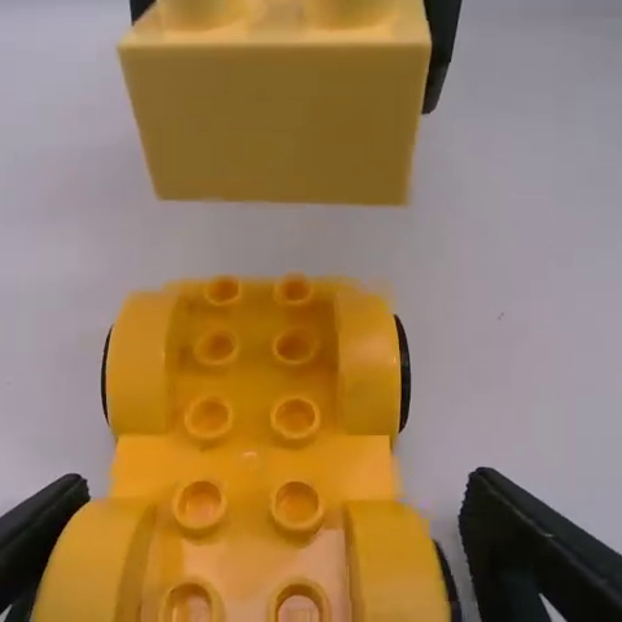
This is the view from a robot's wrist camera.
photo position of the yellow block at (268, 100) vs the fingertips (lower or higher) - higher
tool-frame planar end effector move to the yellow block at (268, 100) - left 1 mm, up 69 mm
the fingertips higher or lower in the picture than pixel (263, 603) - higher
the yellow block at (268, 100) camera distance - 60 mm
